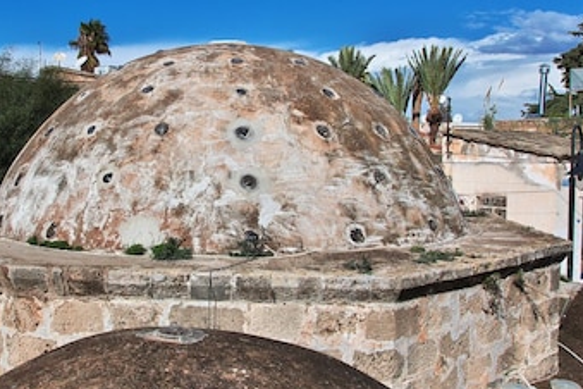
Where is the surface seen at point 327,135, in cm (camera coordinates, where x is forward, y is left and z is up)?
(578, -29, 49)

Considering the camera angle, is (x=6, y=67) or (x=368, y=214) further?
(x=6, y=67)

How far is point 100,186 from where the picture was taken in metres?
5.40

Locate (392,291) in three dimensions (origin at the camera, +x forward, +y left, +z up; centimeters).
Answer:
(443, -61, -60)

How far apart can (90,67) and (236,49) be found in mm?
24857

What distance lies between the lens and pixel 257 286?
4365mm

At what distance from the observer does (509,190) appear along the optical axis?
1463cm

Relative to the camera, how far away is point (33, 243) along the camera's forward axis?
5.38 metres

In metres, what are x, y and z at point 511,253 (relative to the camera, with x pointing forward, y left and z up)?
(5.49, -1.64, -0.44)

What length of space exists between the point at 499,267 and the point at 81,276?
3.01 m

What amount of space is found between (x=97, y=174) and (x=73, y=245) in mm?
608

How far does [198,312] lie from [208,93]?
211 centimetres

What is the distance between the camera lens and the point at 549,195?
563 inches

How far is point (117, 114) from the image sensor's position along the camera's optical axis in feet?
19.2

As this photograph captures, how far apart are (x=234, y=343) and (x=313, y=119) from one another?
375cm

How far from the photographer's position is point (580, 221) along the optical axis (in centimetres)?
1399

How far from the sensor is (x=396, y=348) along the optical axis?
453 cm

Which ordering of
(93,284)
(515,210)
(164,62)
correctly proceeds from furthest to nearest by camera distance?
(515,210) > (164,62) > (93,284)

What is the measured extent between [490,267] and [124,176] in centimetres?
282

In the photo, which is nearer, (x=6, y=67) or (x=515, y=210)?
(x=515, y=210)

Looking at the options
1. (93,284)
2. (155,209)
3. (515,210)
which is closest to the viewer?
(93,284)

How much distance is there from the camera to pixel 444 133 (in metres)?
16.2

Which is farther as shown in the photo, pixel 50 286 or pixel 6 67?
pixel 6 67
